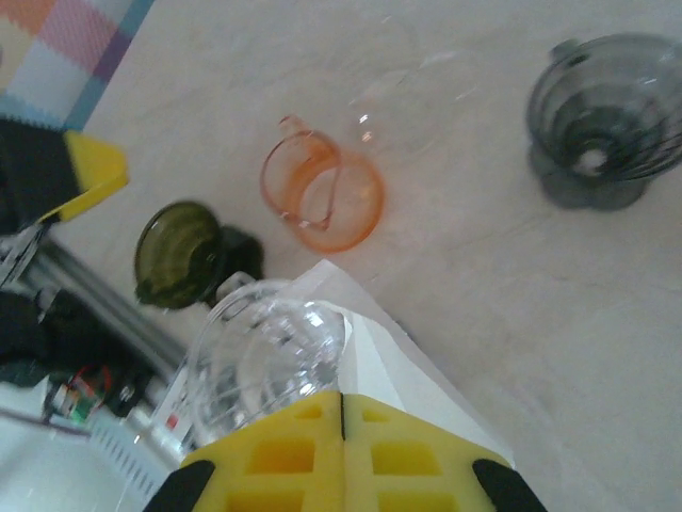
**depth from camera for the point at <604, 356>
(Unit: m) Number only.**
0.312

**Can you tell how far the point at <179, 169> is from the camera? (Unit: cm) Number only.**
52.5

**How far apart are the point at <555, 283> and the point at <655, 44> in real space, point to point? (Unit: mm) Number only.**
175

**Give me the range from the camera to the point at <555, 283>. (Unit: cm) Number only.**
33.5

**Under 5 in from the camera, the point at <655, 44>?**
Nope

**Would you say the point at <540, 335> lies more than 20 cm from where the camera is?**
Yep

